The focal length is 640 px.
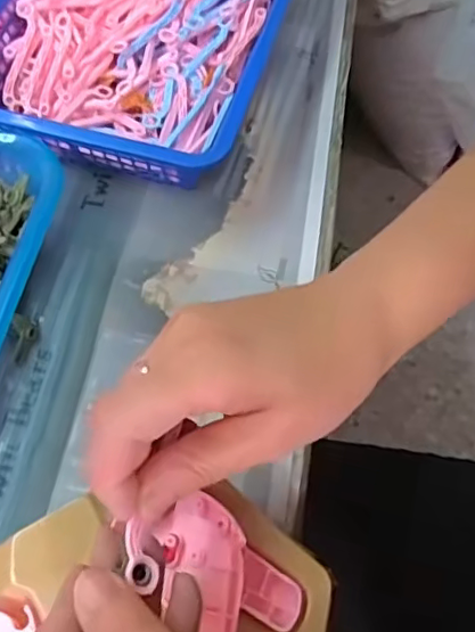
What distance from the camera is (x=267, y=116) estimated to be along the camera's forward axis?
18.88 inches

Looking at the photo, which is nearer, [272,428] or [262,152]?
[272,428]

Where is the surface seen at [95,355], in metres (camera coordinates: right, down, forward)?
(-0.087, 0.024, 0.380)

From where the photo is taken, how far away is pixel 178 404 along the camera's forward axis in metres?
0.215

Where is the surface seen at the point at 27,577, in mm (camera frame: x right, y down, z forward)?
(-91, 112, 271)

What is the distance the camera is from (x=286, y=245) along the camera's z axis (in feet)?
1.402

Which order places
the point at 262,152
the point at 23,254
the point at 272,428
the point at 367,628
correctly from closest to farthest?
the point at 272,428
the point at 23,254
the point at 262,152
the point at 367,628

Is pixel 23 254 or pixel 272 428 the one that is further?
pixel 23 254

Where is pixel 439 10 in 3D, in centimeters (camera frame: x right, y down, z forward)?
(33.9, -52.5, 111.8)

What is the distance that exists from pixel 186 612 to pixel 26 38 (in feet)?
1.328

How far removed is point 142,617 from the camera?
21.6 cm

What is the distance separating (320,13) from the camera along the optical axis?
1.773ft

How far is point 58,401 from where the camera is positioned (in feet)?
1.202

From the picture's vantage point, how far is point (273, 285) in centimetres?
41.1

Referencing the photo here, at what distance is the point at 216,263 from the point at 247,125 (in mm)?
126

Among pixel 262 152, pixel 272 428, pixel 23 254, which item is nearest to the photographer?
pixel 272 428

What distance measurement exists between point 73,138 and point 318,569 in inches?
10.92

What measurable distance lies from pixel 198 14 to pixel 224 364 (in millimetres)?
336

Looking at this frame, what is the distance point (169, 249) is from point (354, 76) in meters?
0.952

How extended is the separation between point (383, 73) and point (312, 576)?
1.114 metres

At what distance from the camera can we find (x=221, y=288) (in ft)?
1.332

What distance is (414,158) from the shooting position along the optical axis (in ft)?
4.445

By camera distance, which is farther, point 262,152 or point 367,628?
point 367,628
